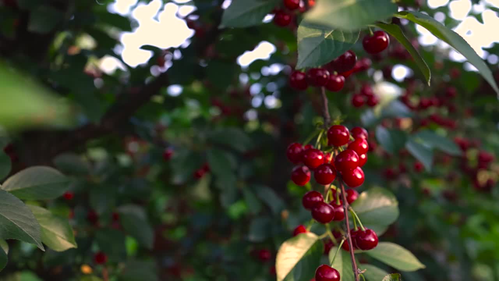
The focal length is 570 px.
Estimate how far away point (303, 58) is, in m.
0.39
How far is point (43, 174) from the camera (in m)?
0.47
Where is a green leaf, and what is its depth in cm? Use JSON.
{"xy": [322, 44], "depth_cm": 40.2}
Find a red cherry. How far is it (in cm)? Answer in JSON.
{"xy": [343, 62], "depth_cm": 45.6}
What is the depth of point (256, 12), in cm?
47.8
